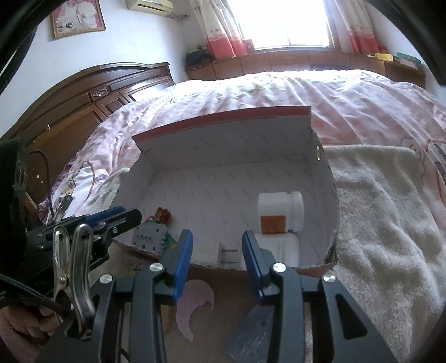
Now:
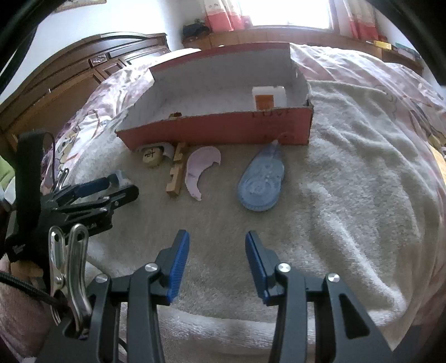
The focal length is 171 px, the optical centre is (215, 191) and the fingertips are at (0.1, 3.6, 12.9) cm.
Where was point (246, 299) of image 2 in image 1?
out of view
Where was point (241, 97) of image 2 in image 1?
[244, 187]
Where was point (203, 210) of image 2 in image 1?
[195, 351]
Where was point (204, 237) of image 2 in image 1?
out of view
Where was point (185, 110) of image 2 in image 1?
[176, 201]
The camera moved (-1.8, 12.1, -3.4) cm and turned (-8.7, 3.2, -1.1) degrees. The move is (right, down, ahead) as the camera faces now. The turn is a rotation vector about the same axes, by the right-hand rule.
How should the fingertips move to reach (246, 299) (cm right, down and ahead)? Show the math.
In image 1: out of view, so can't triangulate
Depth ≈ 11.5 cm
Right of the camera ≈ 2.5 cm
Down from the camera ≈ 8.6 cm
Offset = (right, down, depth) - fingertips = (2.5, 8.6, 11.5) - (0.1, 3.6, 12.9) = (2.4, 5.0, -1.4) cm
If I closed now, would that point be between the fingertips? no
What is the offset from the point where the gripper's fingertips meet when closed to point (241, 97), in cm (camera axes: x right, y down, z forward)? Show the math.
In image 1: (244, 187)
Lens distortion: too large to triangulate
Depth ≈ 25.9 cm
Right of the camera ≈ 4.4 cm
Down from the camera ≈ -16.1 cm
Offset = (right, down, depth) - fingertips = (4.4, -16.1, 25.9) - (0.1, 3.6, 12.9) = (4.3, -19.7, 13.0) cm
If I closed now, would that point be between the fingertips? no
